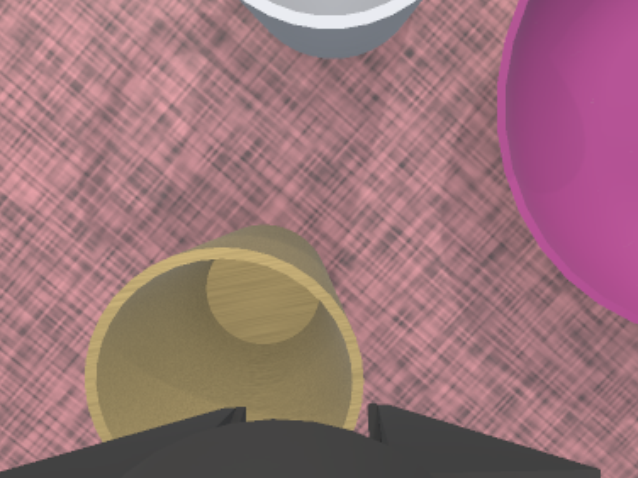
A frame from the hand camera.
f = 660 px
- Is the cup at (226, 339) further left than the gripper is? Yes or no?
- Yes
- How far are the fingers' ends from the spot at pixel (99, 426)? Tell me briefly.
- About 0.060 meters from the spot at pixel (99, 426).
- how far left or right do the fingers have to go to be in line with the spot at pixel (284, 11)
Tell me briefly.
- Estimate: 0.005 meters to the left.
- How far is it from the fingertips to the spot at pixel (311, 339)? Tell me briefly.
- roughly 0.093 meters
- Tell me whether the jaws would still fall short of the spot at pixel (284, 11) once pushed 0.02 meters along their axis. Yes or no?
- No
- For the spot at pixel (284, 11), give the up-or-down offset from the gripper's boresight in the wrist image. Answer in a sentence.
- Go 0.095 meters up.
